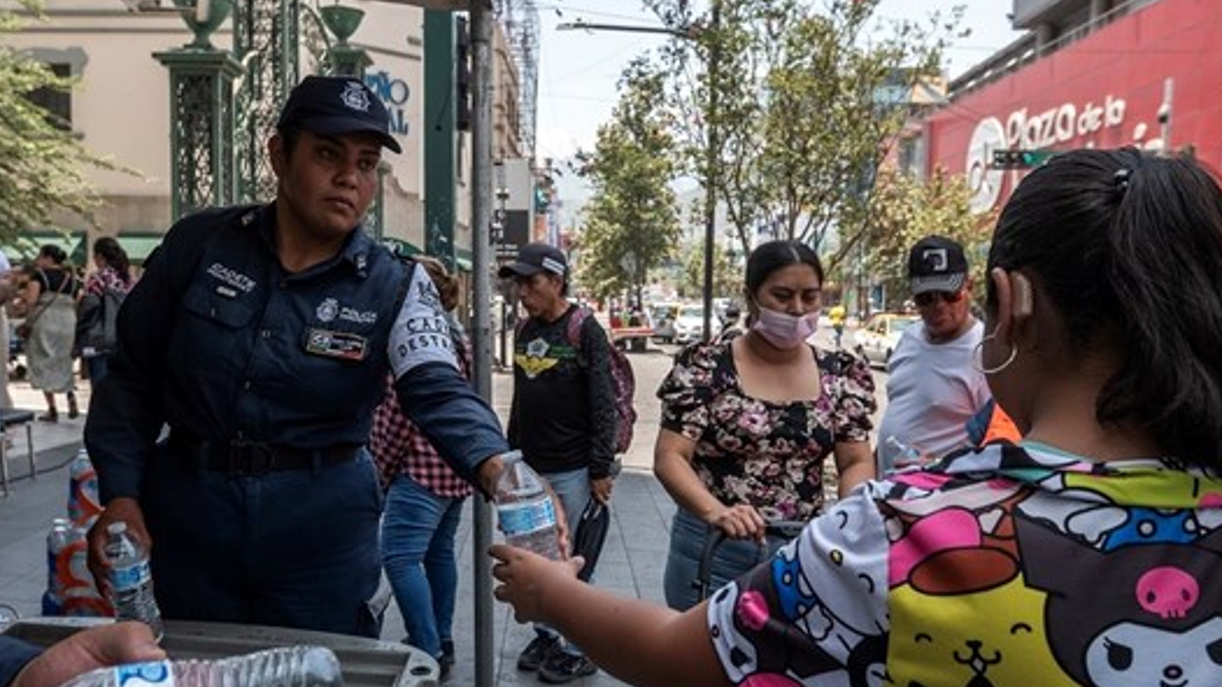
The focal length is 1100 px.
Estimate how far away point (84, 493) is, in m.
4.004
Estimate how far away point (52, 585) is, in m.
3.781
